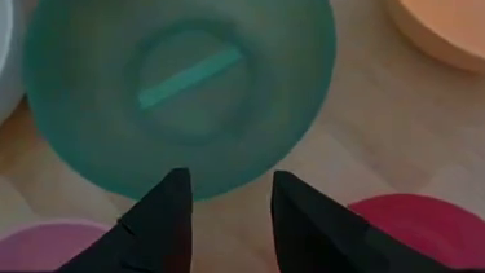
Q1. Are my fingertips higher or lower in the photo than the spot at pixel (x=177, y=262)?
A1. Higher

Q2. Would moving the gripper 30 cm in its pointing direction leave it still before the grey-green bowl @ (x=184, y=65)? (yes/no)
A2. No

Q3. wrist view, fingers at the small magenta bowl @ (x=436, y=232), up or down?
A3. Down

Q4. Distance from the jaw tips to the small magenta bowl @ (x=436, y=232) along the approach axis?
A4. Roughly 10.0 cm

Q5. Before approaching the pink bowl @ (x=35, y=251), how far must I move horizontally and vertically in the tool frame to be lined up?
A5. 9.3 cm to the left, 9.2 cm down

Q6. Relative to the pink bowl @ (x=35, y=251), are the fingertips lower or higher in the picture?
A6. Higher

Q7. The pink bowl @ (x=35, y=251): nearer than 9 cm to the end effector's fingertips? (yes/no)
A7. No

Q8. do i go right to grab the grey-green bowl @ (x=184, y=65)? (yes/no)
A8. No

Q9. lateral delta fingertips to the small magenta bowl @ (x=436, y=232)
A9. 12.9 cm to the right

